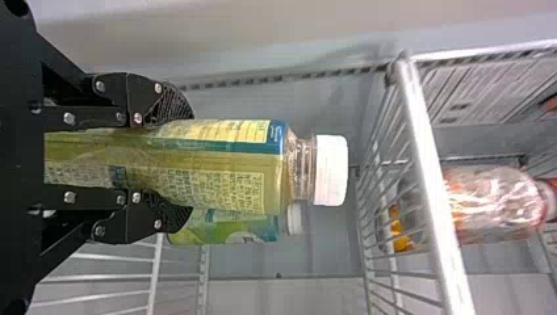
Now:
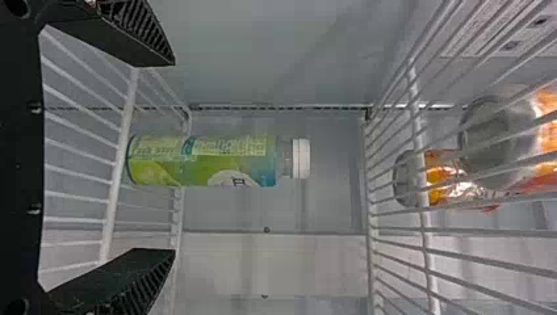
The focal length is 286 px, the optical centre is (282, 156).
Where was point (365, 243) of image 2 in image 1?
[363, 284]
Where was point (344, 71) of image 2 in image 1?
hidden
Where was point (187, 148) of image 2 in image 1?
[209, 217]
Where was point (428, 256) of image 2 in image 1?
[395, 294]
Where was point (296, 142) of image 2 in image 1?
[290, 206]
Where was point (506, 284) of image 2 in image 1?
out of view
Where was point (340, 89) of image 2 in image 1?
hidden
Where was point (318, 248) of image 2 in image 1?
[323, 290]
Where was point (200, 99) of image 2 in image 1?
hidden
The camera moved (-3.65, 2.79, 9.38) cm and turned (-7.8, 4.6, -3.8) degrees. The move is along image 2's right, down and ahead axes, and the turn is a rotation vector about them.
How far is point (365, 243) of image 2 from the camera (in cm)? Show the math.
In image 1: (363, 284)
Lens distortion: small
With the camera's turn undone = (363, 284) rotated by (7.8, -4.6, 3.8) degrees = (329, 242)
Parallax in x = 329 - 365 = -36 px
Pixels from centre = 329 - 282 = 47 px
Depth = (focal length * move right - pixels from centre * move ahead) / parallax = (286 * (-3.65) - 47 * 9.38) / (-36) = (-1043.9 - 440.86) / (-36) = -1484.76 / (-36) = 41.2 cm
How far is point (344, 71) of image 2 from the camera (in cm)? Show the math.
In image 1: hidden, so can't triangulate
Estimated depth ~ 34.2 cm
